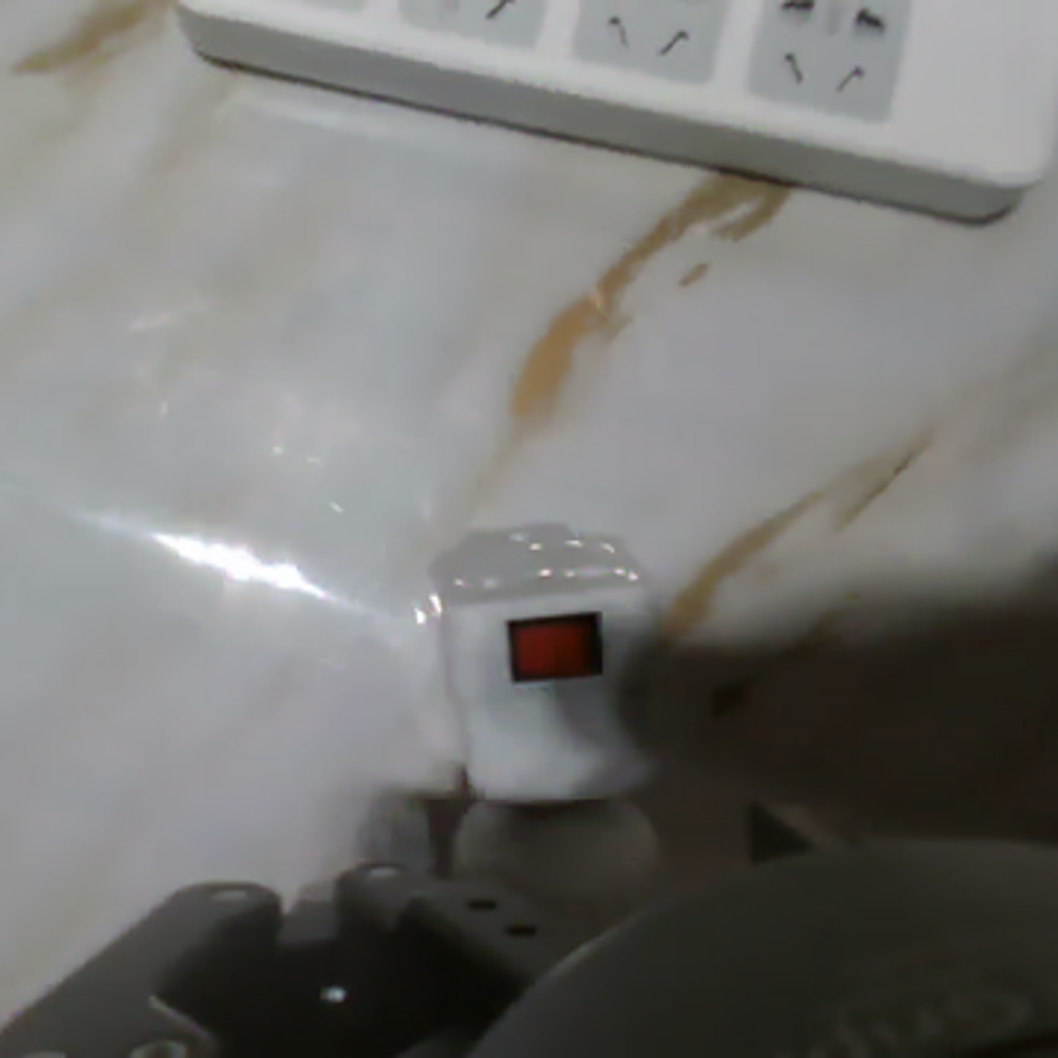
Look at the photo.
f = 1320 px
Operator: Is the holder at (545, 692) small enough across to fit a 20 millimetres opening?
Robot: No
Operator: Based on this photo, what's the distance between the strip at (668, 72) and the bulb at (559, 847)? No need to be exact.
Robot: 18 centimetres
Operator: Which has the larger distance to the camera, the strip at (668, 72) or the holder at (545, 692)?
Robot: The strip
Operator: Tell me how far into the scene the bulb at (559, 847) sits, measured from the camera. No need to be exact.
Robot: 28 centimetres
